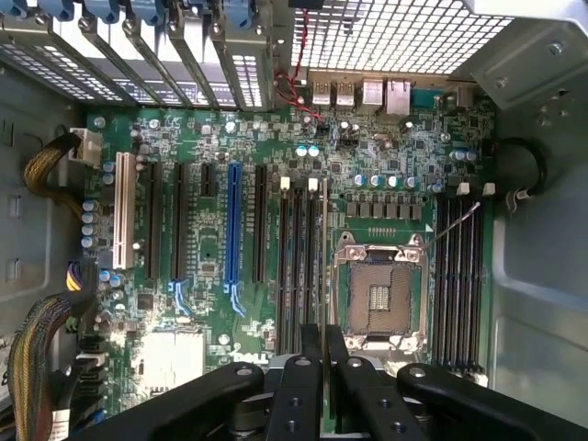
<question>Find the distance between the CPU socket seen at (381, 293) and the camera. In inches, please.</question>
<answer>Close to 11 in.</answer>
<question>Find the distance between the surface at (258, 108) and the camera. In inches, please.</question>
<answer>Close to 11 in.</answer>
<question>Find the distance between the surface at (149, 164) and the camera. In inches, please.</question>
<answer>Close to 11 in.</answer>
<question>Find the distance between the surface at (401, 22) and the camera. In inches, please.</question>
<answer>Close to 7 in.</answer>
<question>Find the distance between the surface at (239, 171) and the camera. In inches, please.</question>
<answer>Close to 11 in.</answer>
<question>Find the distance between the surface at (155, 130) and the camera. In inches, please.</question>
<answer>Close to 11 in.</answer>
